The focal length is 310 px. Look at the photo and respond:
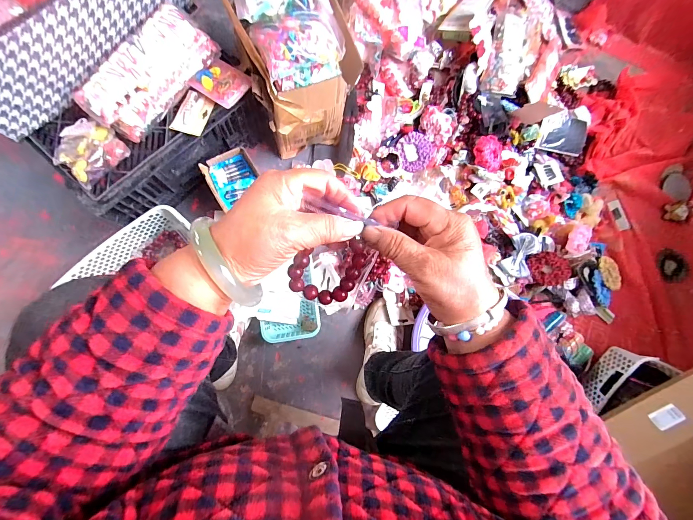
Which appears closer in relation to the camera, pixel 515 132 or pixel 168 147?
pixel 168 147

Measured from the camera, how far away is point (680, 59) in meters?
0.96

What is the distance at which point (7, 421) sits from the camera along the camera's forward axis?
18.2 centimetres

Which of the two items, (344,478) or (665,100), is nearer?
(344,478)

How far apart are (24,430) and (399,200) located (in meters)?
0.28

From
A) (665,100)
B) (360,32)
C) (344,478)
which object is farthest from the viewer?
(665,100)

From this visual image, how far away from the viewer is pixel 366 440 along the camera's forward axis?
379 millimetres

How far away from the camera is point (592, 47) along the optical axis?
38.51 inches

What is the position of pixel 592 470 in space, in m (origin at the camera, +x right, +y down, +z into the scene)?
(0.173, 0.149, 0.217)

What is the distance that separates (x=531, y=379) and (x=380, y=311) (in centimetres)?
51.2

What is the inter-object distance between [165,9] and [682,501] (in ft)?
4.98

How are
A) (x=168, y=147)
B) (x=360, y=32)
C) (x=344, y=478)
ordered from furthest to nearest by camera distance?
(x=360, y=32), (x=168, y=147), (x=344, y=478)

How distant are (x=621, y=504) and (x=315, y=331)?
0.55 meters

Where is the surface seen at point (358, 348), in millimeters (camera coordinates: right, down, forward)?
(28, 215, 749)

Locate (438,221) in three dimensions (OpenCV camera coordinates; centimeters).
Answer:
(6.6, -2.8, 22.3)

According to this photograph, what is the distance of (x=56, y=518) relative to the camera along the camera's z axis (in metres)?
0.18

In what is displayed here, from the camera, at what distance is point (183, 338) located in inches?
7.96

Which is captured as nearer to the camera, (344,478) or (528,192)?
(344,478)

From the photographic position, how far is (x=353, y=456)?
0.836ft

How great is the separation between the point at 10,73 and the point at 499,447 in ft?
2.42

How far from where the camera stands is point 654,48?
3.244 feet

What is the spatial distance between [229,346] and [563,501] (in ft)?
1.81

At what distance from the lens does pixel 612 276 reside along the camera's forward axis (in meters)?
0.85
